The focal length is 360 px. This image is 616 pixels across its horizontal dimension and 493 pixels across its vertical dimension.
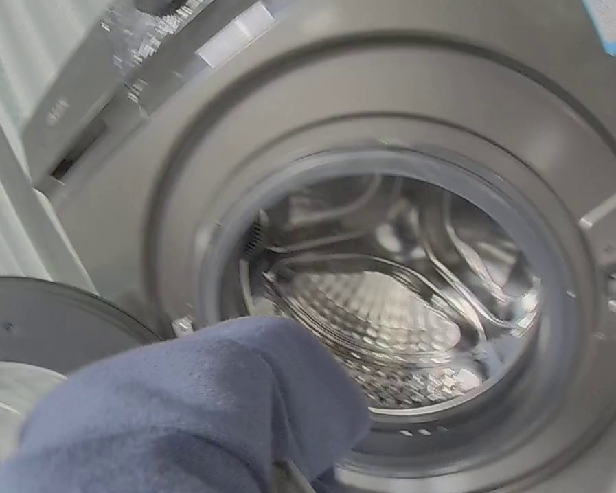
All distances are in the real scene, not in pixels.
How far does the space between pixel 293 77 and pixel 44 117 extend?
0.294 m

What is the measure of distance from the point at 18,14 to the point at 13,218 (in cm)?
76.2

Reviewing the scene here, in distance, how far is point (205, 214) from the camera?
307 mm

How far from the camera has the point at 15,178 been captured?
3.424ft

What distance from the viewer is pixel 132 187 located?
0.308 metres

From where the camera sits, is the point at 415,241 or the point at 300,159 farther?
the point at 415,241

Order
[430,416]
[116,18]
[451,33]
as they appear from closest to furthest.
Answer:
1. [451,33]
2. [116,18]
3. [430,416]

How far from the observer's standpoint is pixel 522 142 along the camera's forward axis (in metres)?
0.210

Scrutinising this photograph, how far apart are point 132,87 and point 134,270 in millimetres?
189

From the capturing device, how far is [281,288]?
0.668 meters

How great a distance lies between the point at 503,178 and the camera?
0.219 m

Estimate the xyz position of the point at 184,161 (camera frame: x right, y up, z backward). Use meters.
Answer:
(-0.104, 0.074, -0.290)

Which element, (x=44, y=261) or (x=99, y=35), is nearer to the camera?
(x=99, y=35)

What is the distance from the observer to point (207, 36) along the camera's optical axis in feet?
0.759

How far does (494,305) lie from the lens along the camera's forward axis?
0.535m

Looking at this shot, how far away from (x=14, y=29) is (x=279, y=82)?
134.6 centimetres

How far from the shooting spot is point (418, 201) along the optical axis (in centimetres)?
51.4

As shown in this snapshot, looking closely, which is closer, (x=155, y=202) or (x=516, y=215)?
(x=516, y=215)

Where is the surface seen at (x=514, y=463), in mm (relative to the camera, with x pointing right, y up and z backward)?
(197, -192, -280)

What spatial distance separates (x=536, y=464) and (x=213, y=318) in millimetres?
337

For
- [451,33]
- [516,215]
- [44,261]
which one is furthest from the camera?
[44,261]

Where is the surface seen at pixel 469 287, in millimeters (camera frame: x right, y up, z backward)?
(249, -60, -538)

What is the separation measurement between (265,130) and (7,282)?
27.9 centimetres
